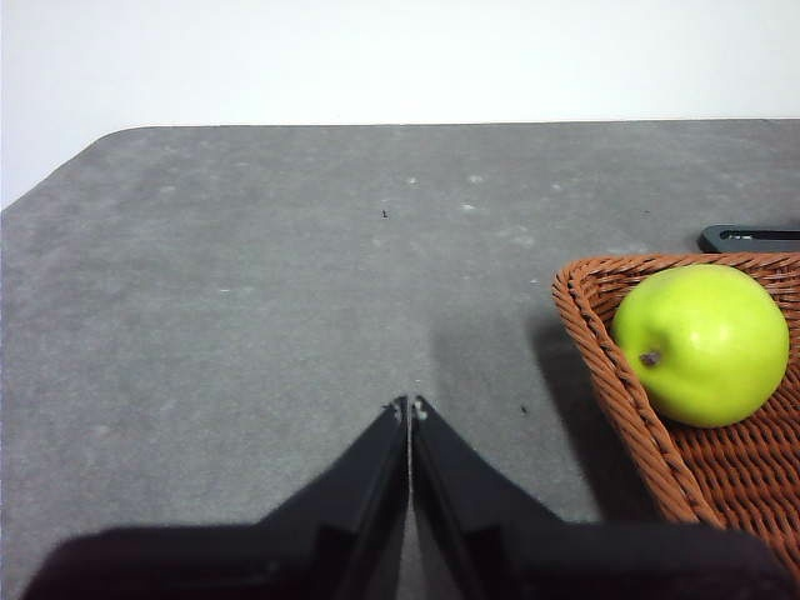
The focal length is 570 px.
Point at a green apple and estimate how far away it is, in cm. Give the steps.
Pixel: (701, 334)
Endpoints: (666, 270), (749, 415)
Apparent size = √((749 − 666)² + (415 − 270)²) = 167 px
Real size ≈ 7.0 cm
Distance = focal length × real size ÷ apparent size = 570 × 7.0 ÷ 167 = 23.9 cm
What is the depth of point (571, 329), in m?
0.258
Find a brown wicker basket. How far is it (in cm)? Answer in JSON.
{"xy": [731, 475], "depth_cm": 24.4}
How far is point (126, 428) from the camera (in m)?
0.287
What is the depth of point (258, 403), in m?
0.303
